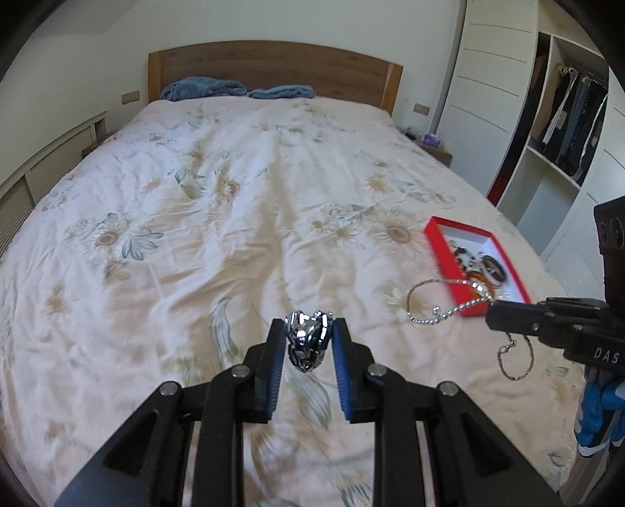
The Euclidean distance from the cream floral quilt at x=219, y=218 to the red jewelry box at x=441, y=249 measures 15 inches.
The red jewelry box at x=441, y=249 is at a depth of 15 inches.
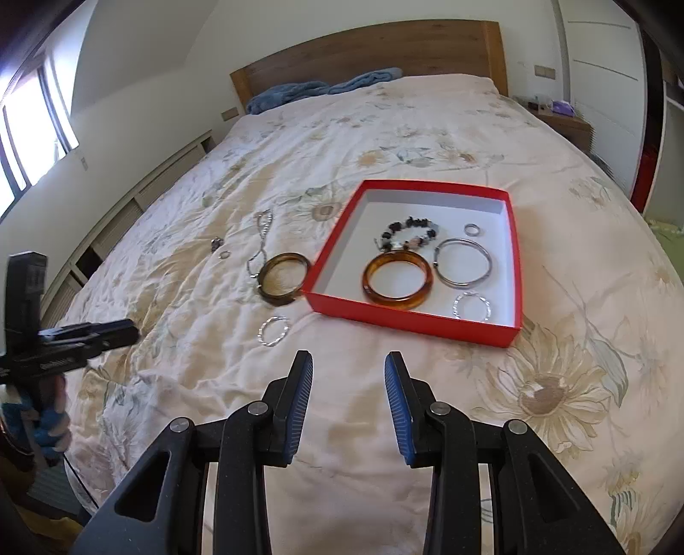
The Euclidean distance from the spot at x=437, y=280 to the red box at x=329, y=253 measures 5 inches.
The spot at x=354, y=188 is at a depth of 17 inches.
